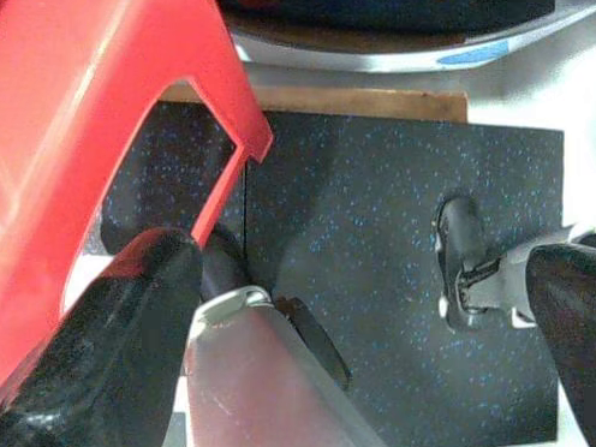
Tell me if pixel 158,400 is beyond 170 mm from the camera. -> No
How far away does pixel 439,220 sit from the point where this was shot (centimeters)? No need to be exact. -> The camera is 69 cm from pixel 439,220.
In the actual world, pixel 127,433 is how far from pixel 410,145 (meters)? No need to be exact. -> The distance is about 0.66 m.
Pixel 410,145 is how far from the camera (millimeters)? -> It's 680 mm away.
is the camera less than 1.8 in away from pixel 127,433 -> No
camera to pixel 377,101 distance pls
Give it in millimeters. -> Close to 745 mm.
